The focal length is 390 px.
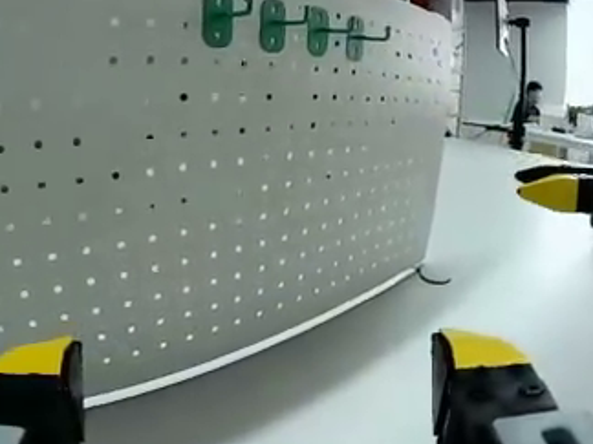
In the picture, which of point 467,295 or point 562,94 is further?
point 562,94

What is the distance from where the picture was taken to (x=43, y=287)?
22.8 centimetres

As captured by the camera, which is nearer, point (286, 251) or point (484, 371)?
point (484, 371)

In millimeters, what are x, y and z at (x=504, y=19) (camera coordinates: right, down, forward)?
(1207, -1065, 1725)

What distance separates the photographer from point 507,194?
3.280 feet

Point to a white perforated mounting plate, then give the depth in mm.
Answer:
(121, 154), 238 mm

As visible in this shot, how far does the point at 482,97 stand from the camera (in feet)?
15.535

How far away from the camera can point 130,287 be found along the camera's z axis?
275 mm

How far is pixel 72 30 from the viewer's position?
0.611 feet

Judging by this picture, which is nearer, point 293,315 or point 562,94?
point 293,315

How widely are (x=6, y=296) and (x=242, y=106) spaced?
230 mm

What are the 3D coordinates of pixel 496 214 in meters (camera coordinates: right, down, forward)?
(0.479, -0.001, 0.839)

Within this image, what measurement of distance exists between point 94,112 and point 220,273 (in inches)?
6.80

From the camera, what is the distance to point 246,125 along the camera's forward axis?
11.69 inches

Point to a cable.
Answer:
[423,273]

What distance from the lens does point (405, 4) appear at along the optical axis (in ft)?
1.269

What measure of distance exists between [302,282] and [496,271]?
1.221ft

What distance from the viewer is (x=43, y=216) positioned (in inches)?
8.44

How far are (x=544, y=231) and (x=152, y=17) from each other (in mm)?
856
